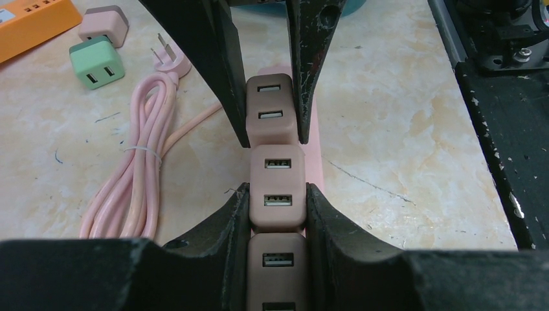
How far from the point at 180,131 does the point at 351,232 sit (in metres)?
0.204

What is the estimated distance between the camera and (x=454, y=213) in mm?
194

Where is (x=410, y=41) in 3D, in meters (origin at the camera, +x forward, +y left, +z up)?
(0.288, -0.136, 0.119)

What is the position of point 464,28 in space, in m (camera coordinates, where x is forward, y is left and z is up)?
(0.279, -0.188, 0.128)

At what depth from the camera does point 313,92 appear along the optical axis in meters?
0.133

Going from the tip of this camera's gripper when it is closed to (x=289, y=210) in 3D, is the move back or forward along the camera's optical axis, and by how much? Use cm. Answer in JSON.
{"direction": "back", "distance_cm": 2.9}

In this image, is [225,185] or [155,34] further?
[155,34]

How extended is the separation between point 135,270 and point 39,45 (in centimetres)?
44.5

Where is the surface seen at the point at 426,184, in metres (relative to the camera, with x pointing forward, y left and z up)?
(0.207, -0.110, -0.021)

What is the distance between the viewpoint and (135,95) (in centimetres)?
26.9

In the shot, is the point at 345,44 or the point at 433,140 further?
the point at 345,44

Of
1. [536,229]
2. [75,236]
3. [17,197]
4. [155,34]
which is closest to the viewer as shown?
[536,229]

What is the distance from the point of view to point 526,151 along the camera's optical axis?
0.211m

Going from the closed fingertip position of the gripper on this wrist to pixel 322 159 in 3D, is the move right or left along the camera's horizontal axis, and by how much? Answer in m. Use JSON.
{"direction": "right", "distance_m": 0.035}

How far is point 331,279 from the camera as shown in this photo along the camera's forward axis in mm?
64

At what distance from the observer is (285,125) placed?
137 mm

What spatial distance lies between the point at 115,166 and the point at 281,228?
183mm

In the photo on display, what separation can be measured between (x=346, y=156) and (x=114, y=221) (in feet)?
0.612

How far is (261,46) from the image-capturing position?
0.998 feet

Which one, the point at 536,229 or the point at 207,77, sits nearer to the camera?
the point at 207,77

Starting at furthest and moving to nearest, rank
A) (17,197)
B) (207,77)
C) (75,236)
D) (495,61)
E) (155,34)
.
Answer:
(155,34) > (495,61) > (17,197) > (75,236) > (207,77)

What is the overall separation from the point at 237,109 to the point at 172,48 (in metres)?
0.218

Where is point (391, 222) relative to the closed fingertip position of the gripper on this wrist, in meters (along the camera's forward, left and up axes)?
(0.046, -0.079, -0.028)

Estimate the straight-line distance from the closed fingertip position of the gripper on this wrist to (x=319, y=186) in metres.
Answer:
0.059

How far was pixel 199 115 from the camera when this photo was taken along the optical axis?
258mm

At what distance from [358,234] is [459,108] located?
215 millimetres

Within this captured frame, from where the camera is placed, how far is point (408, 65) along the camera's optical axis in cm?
27.1
